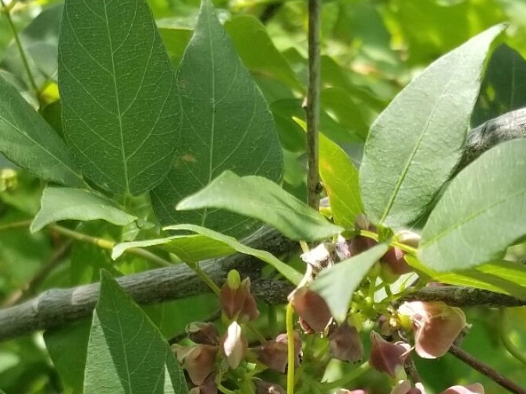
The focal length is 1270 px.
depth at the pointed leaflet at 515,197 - 24.0 centimetres
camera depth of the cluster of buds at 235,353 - 29.2 centimetres
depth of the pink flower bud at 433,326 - 28.0 centimetres
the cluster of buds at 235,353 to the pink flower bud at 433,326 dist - 4.6 centimetres
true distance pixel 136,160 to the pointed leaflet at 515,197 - 9.9 centimetres
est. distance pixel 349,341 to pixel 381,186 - 3.6 centimetres
